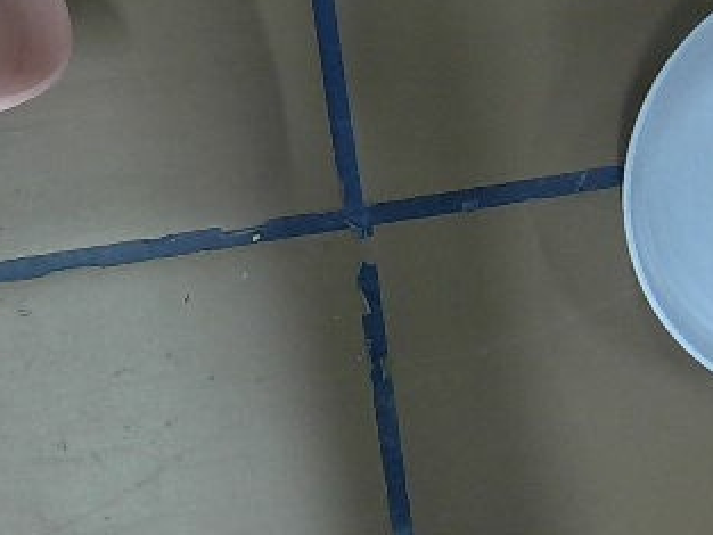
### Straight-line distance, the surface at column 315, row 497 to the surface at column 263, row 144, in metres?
Around 0.174 meters

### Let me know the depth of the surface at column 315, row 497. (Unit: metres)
Around 0.525 meters

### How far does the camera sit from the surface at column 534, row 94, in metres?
Around 0.497 meters

